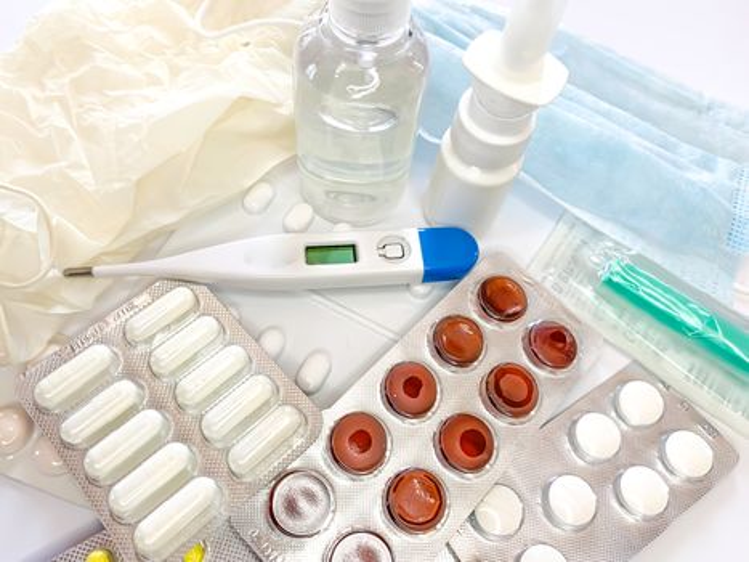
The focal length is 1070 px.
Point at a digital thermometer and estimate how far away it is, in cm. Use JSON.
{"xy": [316, 260], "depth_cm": 29.9}
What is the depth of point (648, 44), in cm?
35.2
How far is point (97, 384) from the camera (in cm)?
27.8
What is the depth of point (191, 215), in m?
0.311
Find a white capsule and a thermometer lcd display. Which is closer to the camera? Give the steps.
White capsule: pixel (153, 482), depth ≈ 26.7 cm
Thermometer lcd display: pixel (331, 254), depth ≈ 30.0 cm
Compare the depths: 26.7 < 30.0
Answer: white capsule
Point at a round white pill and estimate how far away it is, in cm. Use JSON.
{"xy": [570, 501], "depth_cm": 27.8}
